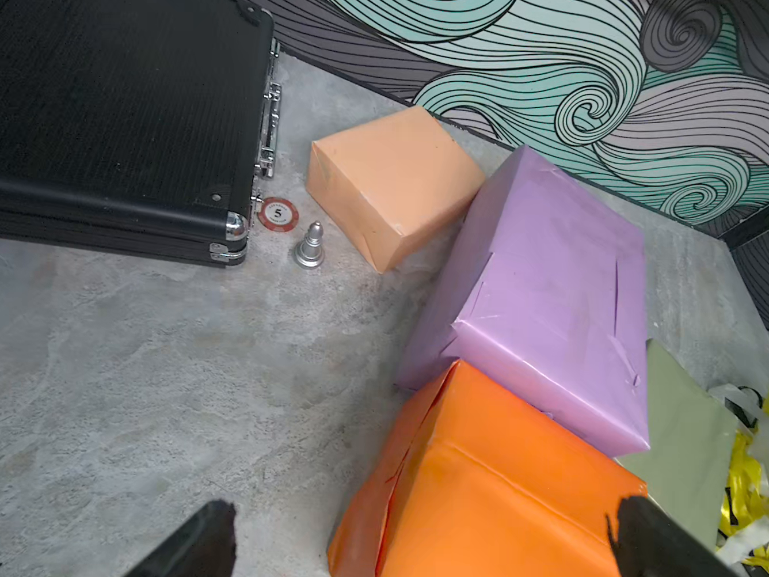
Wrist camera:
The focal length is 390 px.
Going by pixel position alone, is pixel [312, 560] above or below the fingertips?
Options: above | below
below
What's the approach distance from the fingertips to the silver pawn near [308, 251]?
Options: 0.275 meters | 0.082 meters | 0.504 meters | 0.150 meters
0.275 meters
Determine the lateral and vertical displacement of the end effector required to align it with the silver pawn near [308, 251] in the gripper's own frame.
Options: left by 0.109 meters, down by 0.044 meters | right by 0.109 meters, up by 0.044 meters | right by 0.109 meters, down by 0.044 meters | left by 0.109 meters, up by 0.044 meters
left by 0.109 meters, down by 0.044 meters
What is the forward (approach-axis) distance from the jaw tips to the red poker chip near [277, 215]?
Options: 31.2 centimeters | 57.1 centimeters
31.2 centimeters
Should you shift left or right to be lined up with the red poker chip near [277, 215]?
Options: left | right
left
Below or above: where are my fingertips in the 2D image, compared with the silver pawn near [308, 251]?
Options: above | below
below
